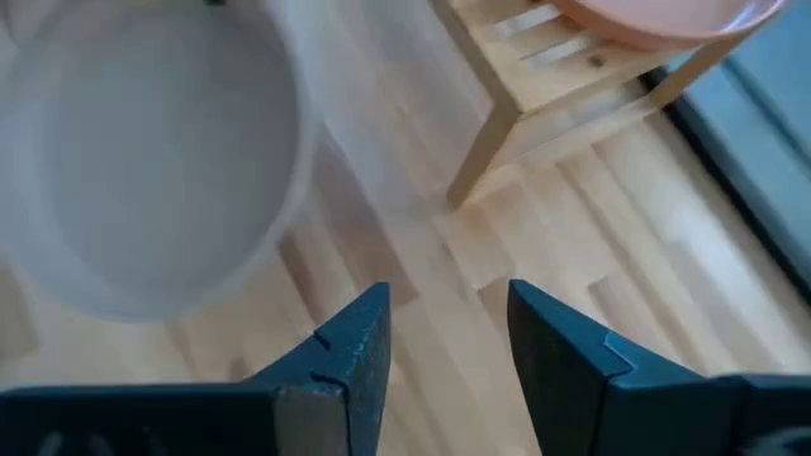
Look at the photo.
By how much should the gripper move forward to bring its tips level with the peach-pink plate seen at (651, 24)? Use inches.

Around 6.0 in.

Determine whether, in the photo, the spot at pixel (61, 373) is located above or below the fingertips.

Below.

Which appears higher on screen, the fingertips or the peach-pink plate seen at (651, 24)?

The peach-pink plate seen at (651, 24).

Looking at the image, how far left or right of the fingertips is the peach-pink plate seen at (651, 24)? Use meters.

Right by 0.120 m.

